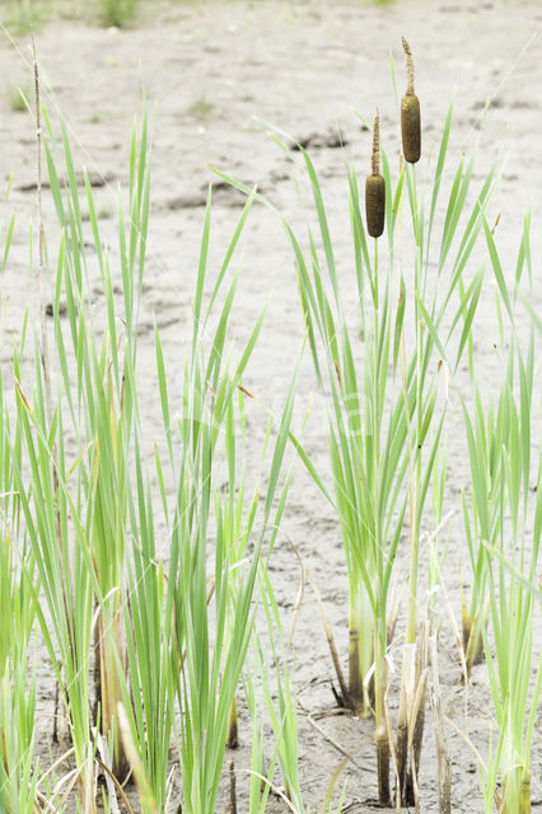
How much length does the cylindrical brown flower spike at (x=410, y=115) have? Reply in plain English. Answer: The actual length of the cylindrical brown flower spike at (x=410, y=115) is close to 0.8 ft.
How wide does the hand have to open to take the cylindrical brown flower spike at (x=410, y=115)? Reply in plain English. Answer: From the image, the width of the cylindrical brown flower spike at (x=410, y=115) is estimated at 0.1 ft.
